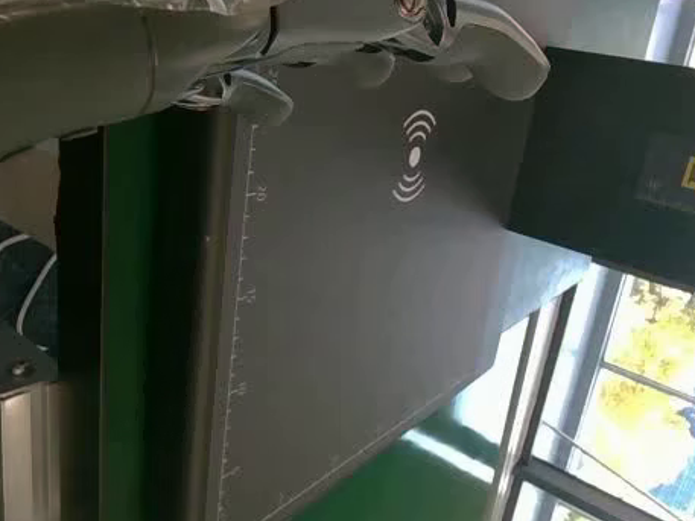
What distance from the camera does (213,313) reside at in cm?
27.6

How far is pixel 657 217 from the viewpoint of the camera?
1.401ft

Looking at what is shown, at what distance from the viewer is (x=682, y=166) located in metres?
0.411

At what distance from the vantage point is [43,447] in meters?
0.337

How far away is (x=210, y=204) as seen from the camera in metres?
0.258

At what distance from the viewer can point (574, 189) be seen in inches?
18.12
